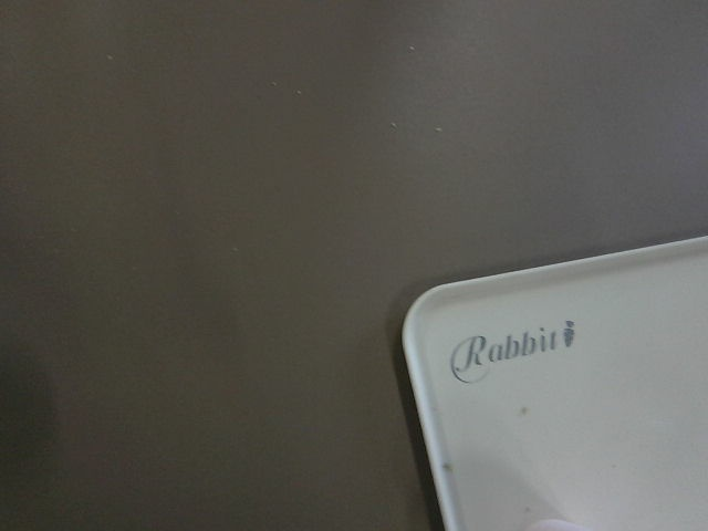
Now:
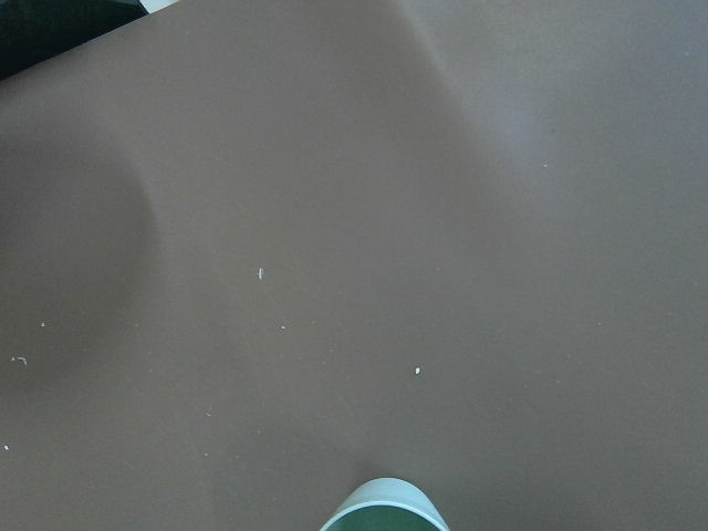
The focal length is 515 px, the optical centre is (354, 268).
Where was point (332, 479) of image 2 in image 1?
out of view
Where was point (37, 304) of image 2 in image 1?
out of view
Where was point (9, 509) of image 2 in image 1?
out of view
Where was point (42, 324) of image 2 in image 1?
out of view
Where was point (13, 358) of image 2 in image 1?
out of view
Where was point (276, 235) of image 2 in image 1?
out of view
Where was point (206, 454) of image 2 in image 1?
out of view
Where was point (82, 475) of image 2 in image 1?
out of view
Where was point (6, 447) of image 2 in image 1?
out of view
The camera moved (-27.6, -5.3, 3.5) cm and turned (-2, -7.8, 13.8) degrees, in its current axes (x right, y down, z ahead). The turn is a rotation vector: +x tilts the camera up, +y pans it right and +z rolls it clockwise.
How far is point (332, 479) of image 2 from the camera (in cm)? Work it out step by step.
Match in image 1: out of view, so can't triangulate
Depth ~ 30.0 cm
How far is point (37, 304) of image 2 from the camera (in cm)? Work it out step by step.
Match in image 1: out of view, so can't triangulate
Depth ~ 32.8 cm
